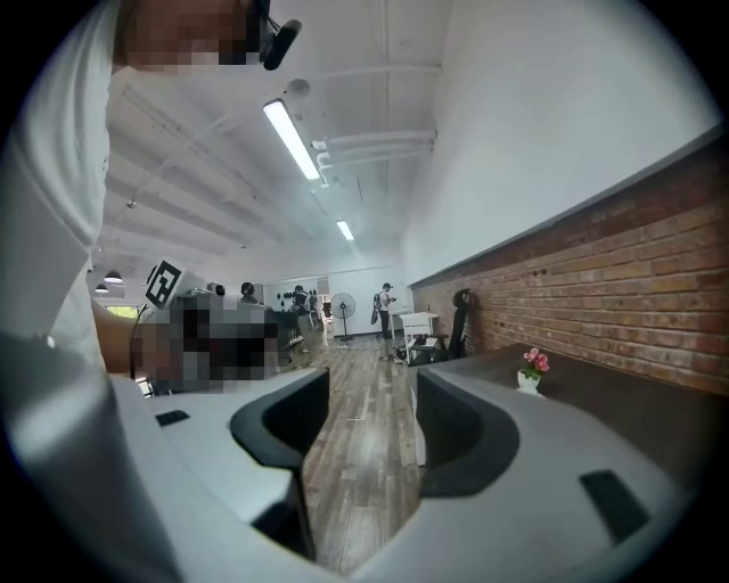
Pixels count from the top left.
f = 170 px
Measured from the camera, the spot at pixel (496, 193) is 0.84 m away.
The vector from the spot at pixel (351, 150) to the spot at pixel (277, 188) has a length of 1.92 m.
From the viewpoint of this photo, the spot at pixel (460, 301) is 1.49 m away.
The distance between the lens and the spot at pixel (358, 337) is 4.79 m.
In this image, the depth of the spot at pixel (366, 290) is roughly 4.78 m.
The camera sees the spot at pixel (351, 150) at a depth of 1.58 m.
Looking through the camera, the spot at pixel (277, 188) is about 2.71 m away.
